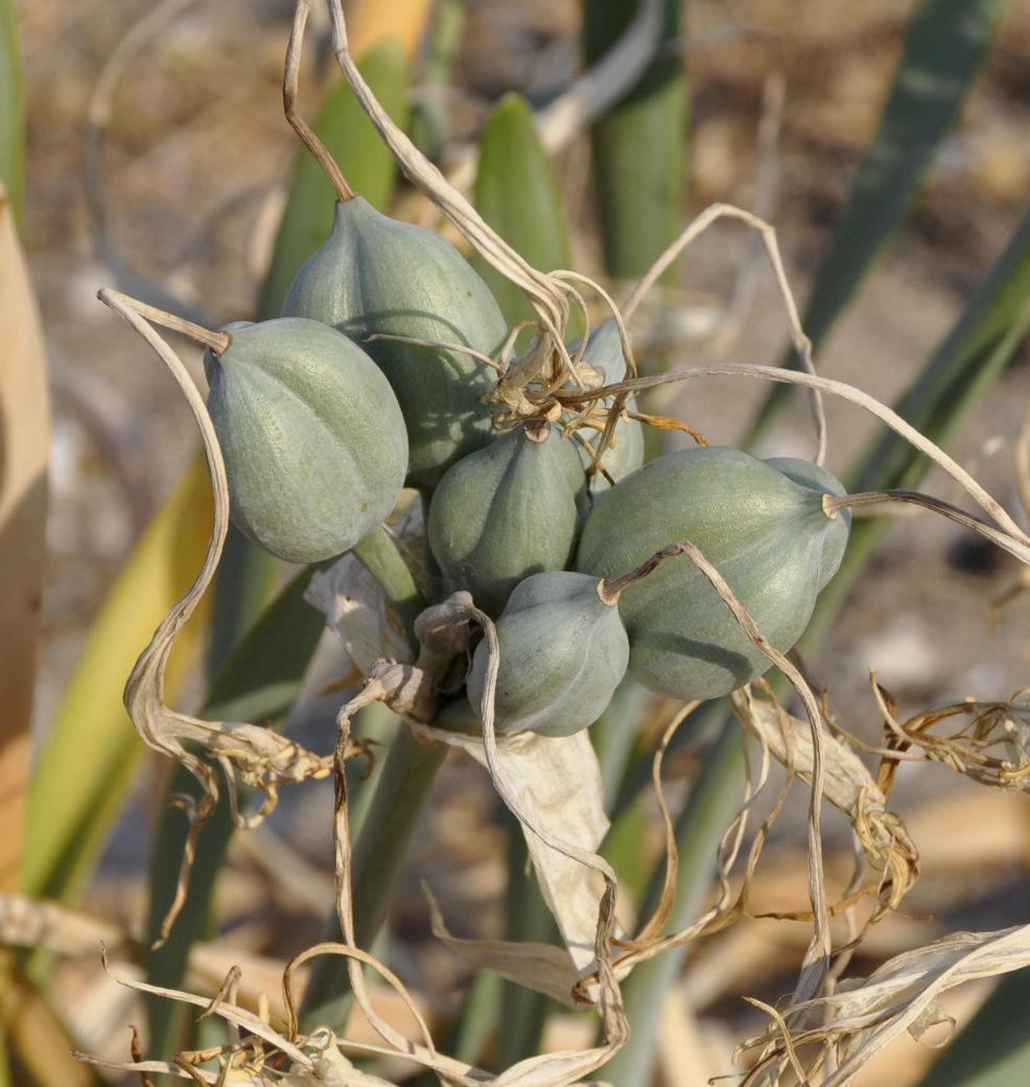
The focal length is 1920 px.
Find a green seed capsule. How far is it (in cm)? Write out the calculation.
Pixel: (408, 305)
Edge pixels: (342, 201), (476, 446)
Size in pixels = √((476 - 342)² + (446 - 201)²) = 279 px
Actual size ≈ 3.4 cm
Distance = focal length · actual size / size in pixels = 1920 · 3.4 / 279 = 23.4 cm
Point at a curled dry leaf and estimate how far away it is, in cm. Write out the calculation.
Pixel: (839, 790)
Edge pixels: (746, 688), (915, 879)
Size in pixels = √((915 - 746)² + (879 - 688)²) = 255 px
Actual size ≈ 3.4 cm
Distance = focal length · actual size / size in pixels = 1920 · 3.4 / 255 = 25.6 cm
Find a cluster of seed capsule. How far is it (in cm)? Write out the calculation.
Pixel: (506, 487)
Edge pixels: (227, 326), (788, 648)
Size in pixels = √((788 - 227)² + (648 - 326)²) = 647 px
Actual size ≈ 7.6 cm
Distance = focal length · actual size / size in pixels = 1920 · 7.6 / 647 = 22.6 cm
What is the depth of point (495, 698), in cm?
22.8
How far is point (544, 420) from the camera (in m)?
0.228
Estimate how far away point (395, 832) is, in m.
0.255
